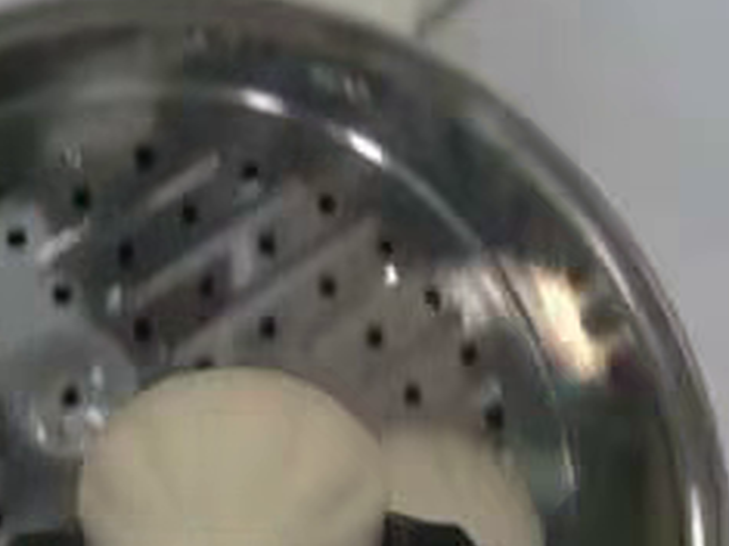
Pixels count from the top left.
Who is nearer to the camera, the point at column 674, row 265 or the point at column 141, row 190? the point at column 141, row 190
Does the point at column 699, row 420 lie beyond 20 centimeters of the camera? yep
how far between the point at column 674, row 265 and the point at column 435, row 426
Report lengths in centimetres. 25.3 centimeters
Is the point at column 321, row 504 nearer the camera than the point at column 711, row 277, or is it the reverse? the point at column 321, row 504
